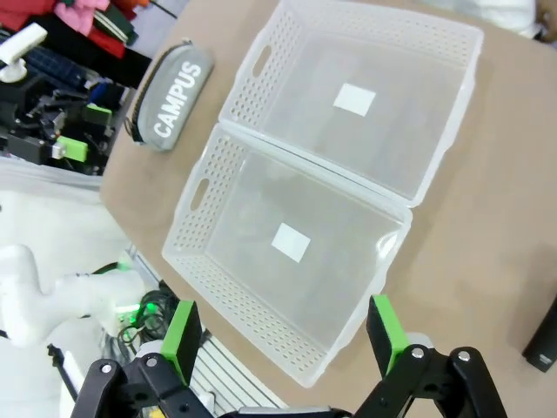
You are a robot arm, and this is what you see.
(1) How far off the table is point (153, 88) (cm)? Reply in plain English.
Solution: Its height is 8.6 cm.
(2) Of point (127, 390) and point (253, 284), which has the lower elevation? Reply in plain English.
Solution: It's point (253, 284).
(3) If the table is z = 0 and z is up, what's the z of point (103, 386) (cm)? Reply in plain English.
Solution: It's 32.1 cm up.
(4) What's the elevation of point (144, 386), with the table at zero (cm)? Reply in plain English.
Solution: Its height is 30.8 cm.
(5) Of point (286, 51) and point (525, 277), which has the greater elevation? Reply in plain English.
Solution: Point (286, 51) is higher.
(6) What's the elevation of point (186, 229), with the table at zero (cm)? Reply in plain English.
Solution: Its height is 5.3 cm.
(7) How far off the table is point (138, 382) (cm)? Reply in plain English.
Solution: It's 30.9 cm up.
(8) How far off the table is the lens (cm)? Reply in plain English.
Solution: The camera is at 36.5 cm.
